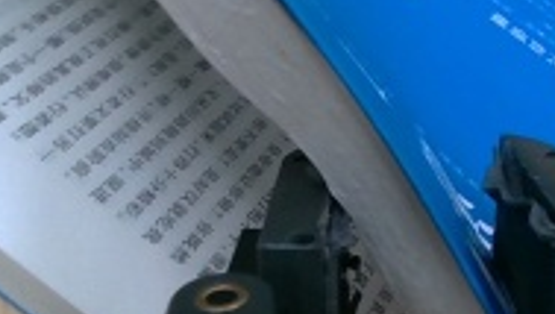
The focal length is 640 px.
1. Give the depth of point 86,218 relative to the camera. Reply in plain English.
The depth at point 86,218 is 15.1 cm.
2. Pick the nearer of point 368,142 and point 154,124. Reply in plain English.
From the camera's viewpoint, the closer of point 368,142 and point 154,124 is point 368,142.
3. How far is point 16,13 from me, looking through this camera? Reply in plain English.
The distance between the camera and point 16,13 comes out to 17.1 cm.
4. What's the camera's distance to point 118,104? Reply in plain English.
From the viewpoint of this photo, point 118,104 is 16.6 cm away.
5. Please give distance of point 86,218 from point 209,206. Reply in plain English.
The direct distance between point 86,218 and point 209,206 works out to 2.7 cm.
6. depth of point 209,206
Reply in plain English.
The distance between the lens and point 209,206 is 15.5 cm.
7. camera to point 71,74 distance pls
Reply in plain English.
From the viewpoint of this photo, point 71,74 is 16.6 cm away.
